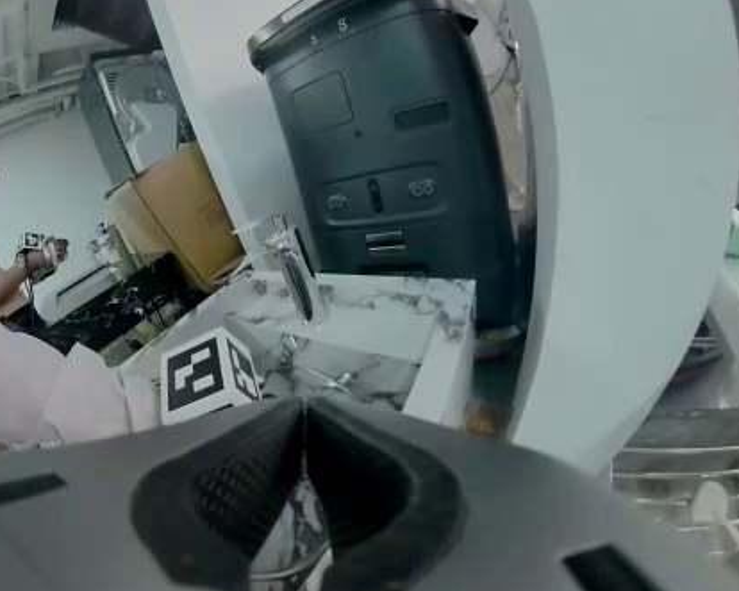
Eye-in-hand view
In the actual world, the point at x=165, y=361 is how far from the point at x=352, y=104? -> around 61.6 cm
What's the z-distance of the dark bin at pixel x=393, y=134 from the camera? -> around 54.6 cm
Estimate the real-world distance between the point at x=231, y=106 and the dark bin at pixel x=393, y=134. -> around 53.7 cm
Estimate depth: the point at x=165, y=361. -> around 18.6 cm
